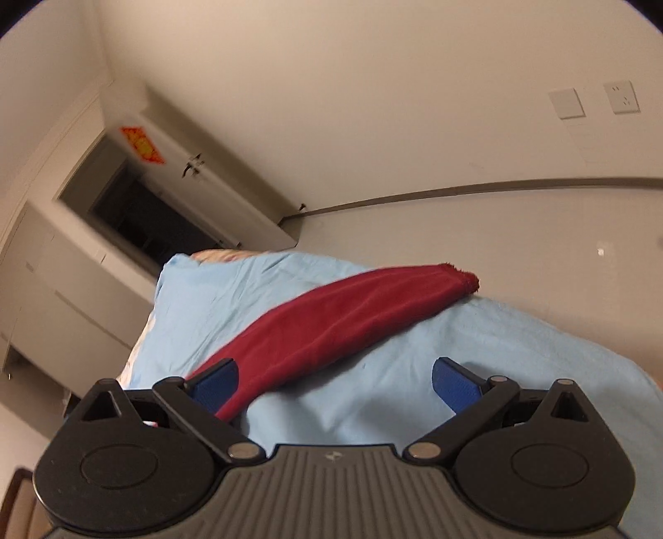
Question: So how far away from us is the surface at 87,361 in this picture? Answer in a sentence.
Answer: The surface at 87,361 sits about 2.27 m away.

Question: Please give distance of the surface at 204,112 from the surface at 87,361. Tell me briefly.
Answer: 2.57 m

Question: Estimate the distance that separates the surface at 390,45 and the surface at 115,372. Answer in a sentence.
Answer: It comes to 3.35 m.

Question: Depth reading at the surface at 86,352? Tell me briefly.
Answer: About 2.26 m.

